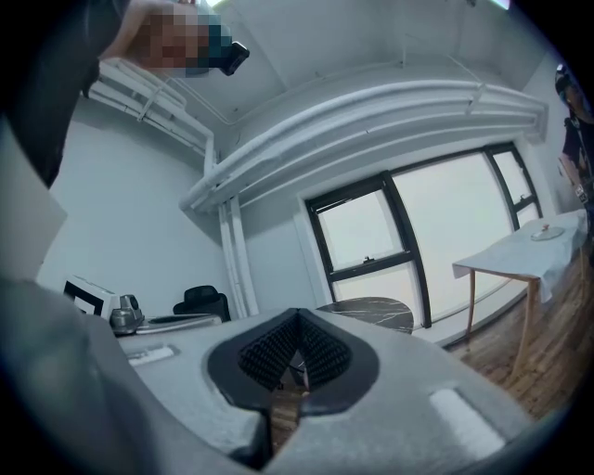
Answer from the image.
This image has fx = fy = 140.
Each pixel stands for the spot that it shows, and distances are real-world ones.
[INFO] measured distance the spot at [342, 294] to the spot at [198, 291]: 1.449 m
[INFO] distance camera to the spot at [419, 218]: 1.158 m
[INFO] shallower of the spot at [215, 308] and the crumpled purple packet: no crumpled purple packet visible
